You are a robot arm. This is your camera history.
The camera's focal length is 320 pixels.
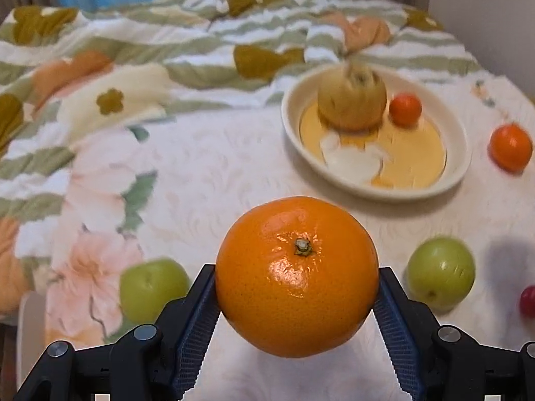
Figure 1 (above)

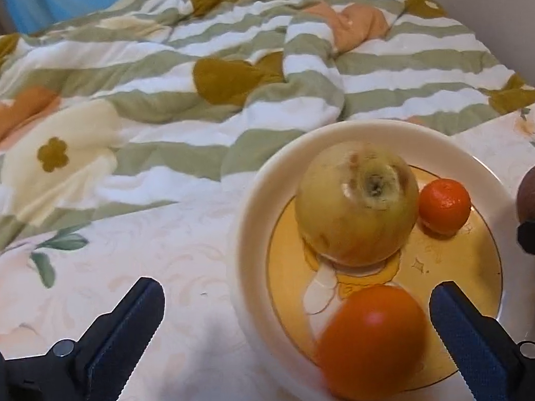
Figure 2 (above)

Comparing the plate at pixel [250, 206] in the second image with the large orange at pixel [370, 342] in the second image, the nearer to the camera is the large orange.
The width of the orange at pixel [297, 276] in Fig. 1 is two inches.
